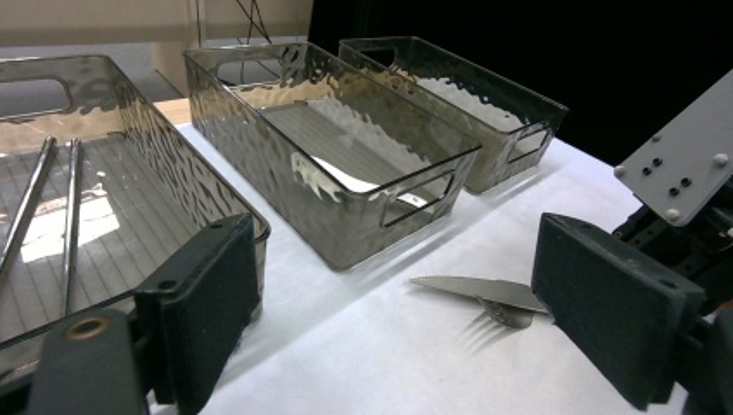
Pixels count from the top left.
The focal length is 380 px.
### What depth would a depth sensor at the camera report for the point at (291, 315) (inches)?
9.7 inches

### I want to know how far the point at (97, 113) is from the point at (248, 177). Measure in inches.
5.9 inches

### depth check: the point at (33, 31) beyond the point at (604, 268)? Answer yes or no.
yes

### Calculate the distance from the point at (33, 31) to the point at (223, 113). Measure in inches.
44.0 inches

### The point at (604, 268) and the point at (21, 353): distance (inches)?
6.9 inches

### Work out how far the point at (223, 113) is from the camera's viewpoint. Measure in inches.
13.0 inches

### Which is nearer to the camera, would you say: the point at (21, 353) or the point at (248, 177)?
the point at (21, 353)

### Determine whether the point at (97, 113) is positioned at a distance of less than 30 inches from the camera. Answer yes or no.
yes

